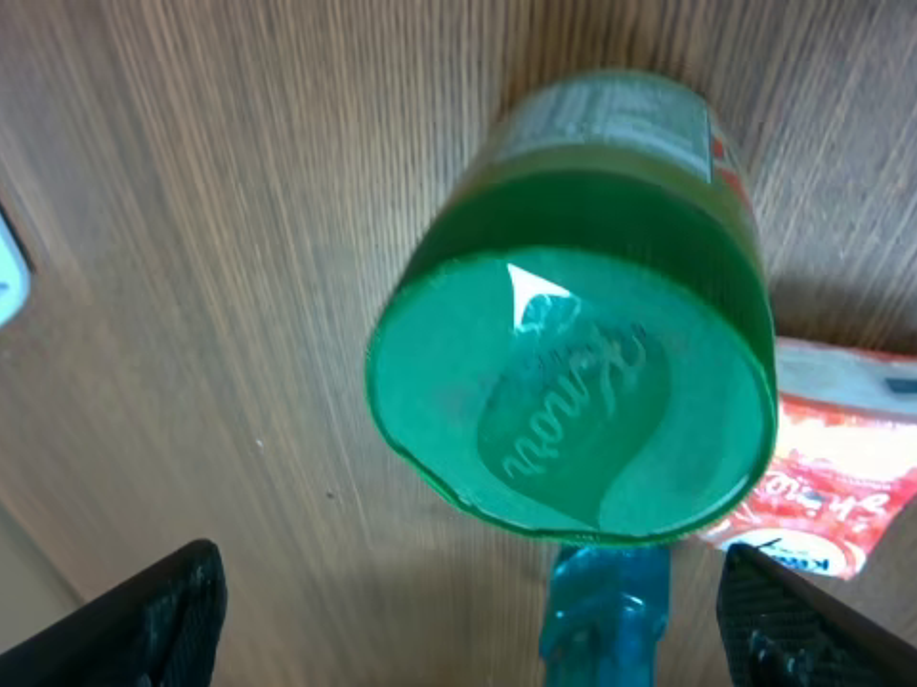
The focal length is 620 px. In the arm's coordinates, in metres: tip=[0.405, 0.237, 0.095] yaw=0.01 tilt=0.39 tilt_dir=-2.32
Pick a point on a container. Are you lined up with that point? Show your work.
Container: pixel (574, 350)
Spot straight below the gripper: (500, 474)
Gap right in the image ≈ 0.009 m
Gap up in the image ≈ 0.030 m
Image right, in the arm's axes = (cos(yaw), sin(yaw)) = (cos(0.01), sin(0.01)) = (1.000, 0.010)
Image up, in the arm's axes = (-sin(yaw), cos(yaw)) = (-0.010, 1.000)
Move = gap right × image right + gap up × image up = 0.009 × (1.000, 0.010) + 0.030 × (-0.010, 1.000) = (0.009, 0.030) m
Goal = tip + move = (0.405, 0.237) + (0.009, 0.030) = (0.414, 0.267) m
Length of the move = √(0.009² + 0.030²) = 0.031 m
Lined up (within 0.02 m)? 0.031 ≥ 0.02, so no
